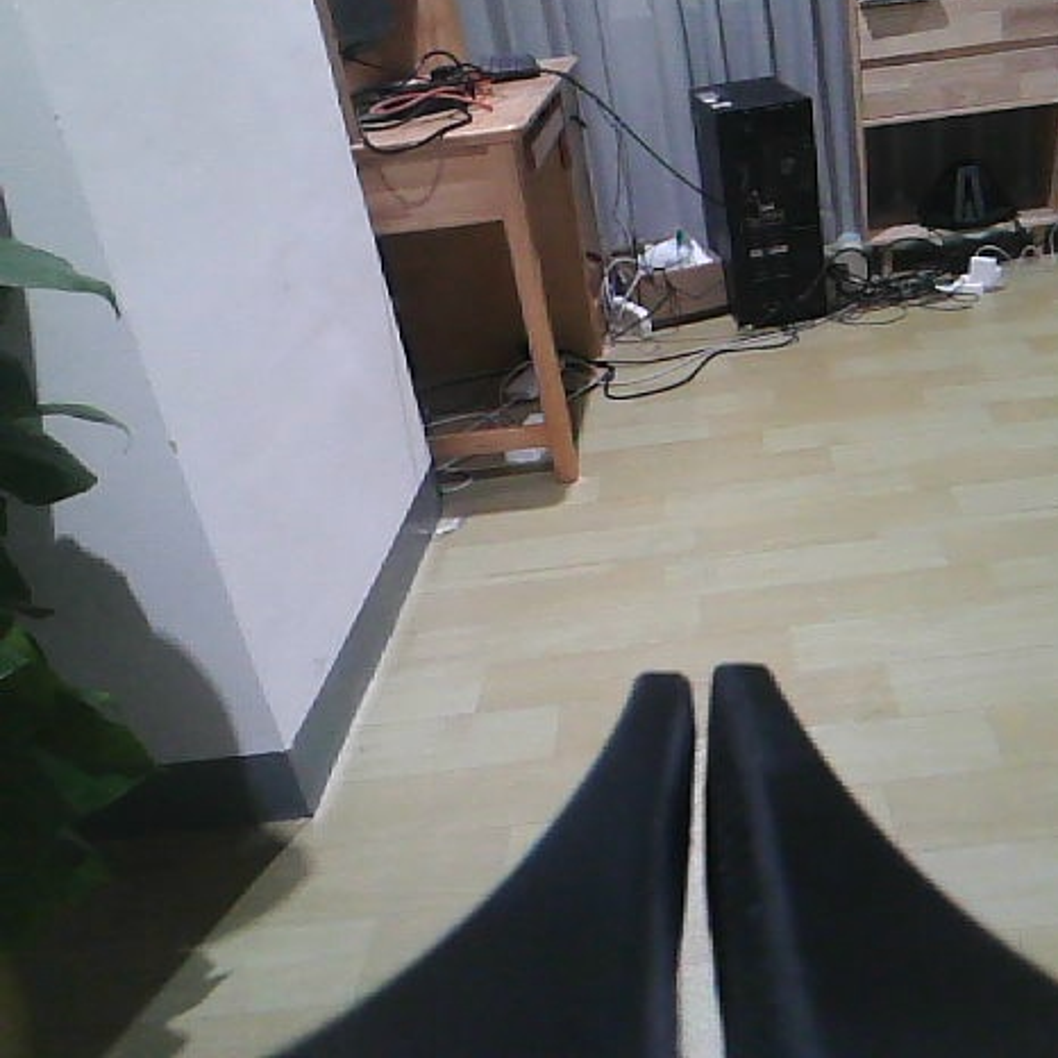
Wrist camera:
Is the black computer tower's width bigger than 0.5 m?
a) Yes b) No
b
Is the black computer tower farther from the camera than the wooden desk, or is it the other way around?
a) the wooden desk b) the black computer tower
b
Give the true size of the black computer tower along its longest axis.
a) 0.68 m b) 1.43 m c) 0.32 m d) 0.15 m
a
